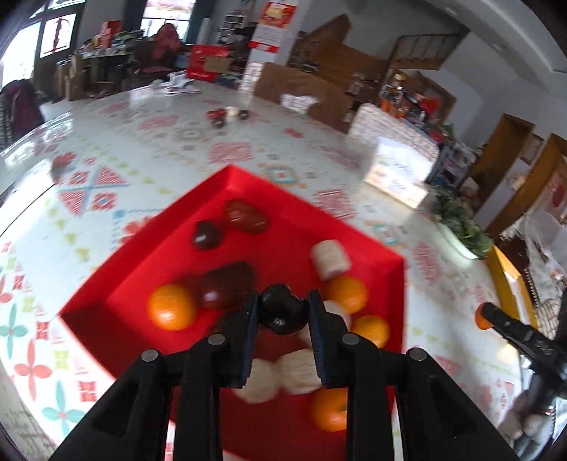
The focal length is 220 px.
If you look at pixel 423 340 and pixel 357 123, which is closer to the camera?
pixel 423 340

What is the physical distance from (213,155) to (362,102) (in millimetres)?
3192

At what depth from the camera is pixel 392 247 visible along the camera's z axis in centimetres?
30.4

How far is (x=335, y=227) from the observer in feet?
0.80

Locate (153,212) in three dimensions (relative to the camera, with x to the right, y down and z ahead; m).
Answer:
(-0.137, -0.020, 0.209)

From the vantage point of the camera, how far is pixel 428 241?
36.2cm

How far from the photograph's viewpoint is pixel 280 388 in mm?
130

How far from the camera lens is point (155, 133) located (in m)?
0.32

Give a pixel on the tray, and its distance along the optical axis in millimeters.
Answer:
(146, 284), 153 millimeters

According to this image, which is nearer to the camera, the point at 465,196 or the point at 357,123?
the point at 357,123

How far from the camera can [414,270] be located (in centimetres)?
28.4

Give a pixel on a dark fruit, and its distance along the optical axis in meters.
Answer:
[283, 308], 0.109 meters

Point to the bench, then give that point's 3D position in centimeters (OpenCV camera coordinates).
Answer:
(146, 152), at (-20.4, -11.8, 27.5)

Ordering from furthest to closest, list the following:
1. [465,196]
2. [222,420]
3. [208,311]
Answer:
[465,196], [208,311], [222,420]

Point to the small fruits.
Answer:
[226,116]

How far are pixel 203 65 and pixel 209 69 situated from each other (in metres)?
0.11

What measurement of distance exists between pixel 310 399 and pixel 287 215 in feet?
0.63

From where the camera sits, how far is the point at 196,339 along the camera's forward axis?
5.46 inches

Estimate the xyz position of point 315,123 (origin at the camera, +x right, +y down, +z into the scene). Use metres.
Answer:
(0.097, -0.327, 0.626)

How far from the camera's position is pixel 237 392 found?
112 mm

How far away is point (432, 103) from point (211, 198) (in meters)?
3.29
